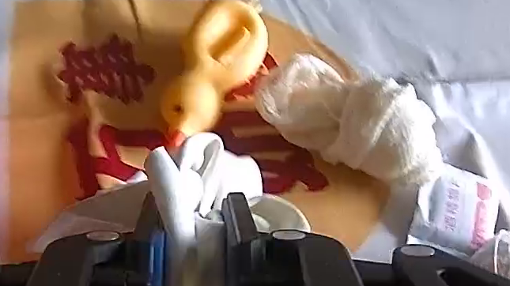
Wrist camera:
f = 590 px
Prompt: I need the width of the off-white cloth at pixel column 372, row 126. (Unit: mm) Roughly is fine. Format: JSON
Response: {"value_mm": 43}

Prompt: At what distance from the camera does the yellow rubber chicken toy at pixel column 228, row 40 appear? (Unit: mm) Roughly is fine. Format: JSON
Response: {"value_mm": 329}

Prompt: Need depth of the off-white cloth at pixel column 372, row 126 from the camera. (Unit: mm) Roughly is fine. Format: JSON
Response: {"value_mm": 274}

